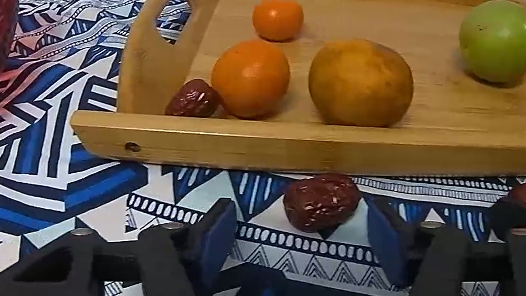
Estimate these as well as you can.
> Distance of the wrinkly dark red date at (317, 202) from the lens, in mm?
165
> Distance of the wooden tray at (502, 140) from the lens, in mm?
188
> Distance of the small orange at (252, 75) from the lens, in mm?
196
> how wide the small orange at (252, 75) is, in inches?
1.5
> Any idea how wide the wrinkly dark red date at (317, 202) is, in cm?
2.2
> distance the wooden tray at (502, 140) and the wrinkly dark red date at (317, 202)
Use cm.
9.8
